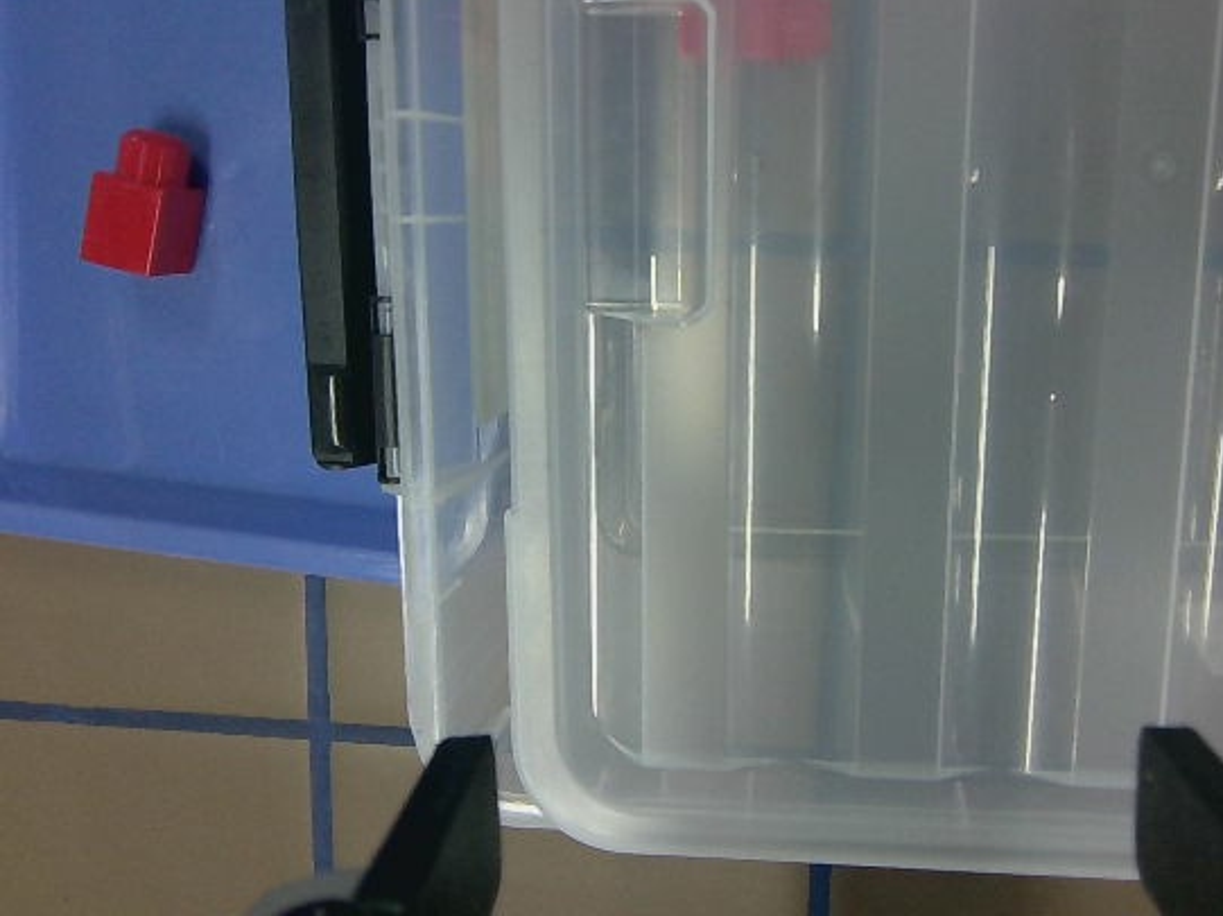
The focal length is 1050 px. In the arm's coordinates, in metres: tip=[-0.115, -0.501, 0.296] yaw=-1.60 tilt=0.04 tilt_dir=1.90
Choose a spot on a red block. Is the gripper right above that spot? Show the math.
Red block: pixel (143, 215)
Going straight down, the gripper lands at: (791, 419)
Gap right in the image ≈ -0.264 m
Gap up in the image ≈ 0.093 m
Image right, in the arm's axes = (cos(yaw), sin(yaw)) = (cos(-1.60), sin(-1.60)) = (-0.029, -1.000)
Image up, in the arm's axes = (-sin(yaw), cos(yaw)) = (1.000, -0.029)
Move = gap right × image right + gap up × image up = -0.264 × (-0.029, -1.000) + 0.093 × (1.000, -0.029) = (0.101, 0.261) m
Goal = tip + move = (-0.115, -0.501) + (0.101, 0.261) = (-0.014, -0.240) m
Length of the move = √(0.101² + 0.261²) = 0.280 m
Lined up (within 0.02 m)? 0.280 ≥ 0.02, so no
